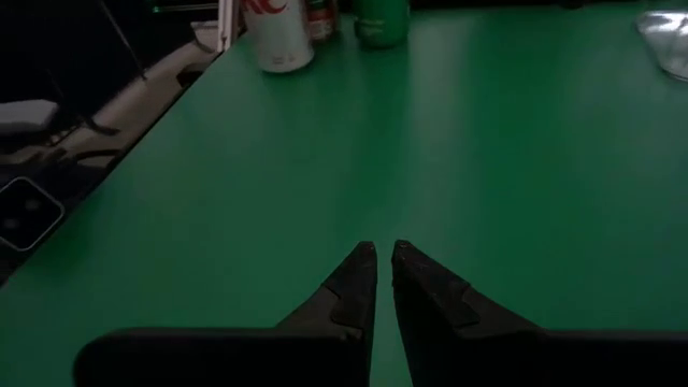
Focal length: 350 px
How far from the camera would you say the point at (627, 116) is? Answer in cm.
I'd say 27.9 centimeters.
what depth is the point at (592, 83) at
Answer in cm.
The depth is 31.5 centimeters.
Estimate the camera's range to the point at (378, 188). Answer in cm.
The point at (378, 188) sits about 26.1 centimeters away.
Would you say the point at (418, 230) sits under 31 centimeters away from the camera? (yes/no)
yes
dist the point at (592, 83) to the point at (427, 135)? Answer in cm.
Straight line: 16.7 centimeters.
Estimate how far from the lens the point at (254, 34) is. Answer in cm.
About 36.7 centimeters.
